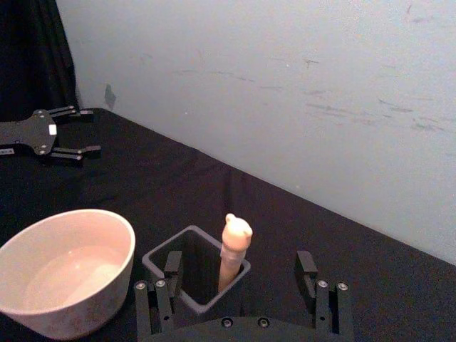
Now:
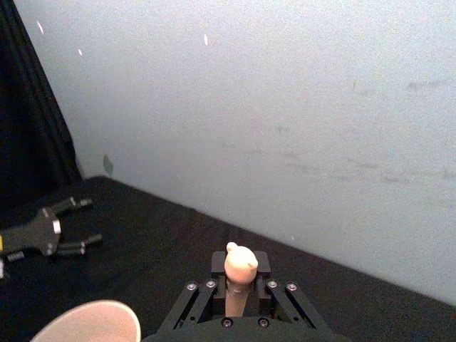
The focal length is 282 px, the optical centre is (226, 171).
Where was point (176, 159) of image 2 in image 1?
[185, 92]
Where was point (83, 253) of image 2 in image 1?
[78, 159]
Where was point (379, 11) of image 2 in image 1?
out of view
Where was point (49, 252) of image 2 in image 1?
[42, 152]
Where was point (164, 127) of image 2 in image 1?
[177, 55]
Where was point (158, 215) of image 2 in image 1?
[159, 150]
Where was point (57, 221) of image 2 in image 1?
[53, 125]
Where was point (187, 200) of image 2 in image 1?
[191, 139]
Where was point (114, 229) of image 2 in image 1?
[111, 157]
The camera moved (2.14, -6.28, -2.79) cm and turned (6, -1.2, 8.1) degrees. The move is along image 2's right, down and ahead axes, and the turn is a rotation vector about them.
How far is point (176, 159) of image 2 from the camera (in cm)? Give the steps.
In image 1: (185, 92)
Lens distortion: small
With the camera's turn undone = (185, 92) rotated by (-6, 1.2, -8.1) degrees = (183, 129)
Parallax in y = 129 - 159 = -30 px
Pixels from centre = 129 - 171 = -42 px
Depth = (focal length × move down - pixels from centre × move ahead) / parallax = (282 × (-6.28) - (-42) × (-2.79)) / (-30) = (-1770.96 - 117.18) / (-30) = -1888.14 / (-30) = 62.9 cm
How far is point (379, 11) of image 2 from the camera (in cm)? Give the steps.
In image 1: out of view, so can't triangulate
Depth ≈ 29.9 cm
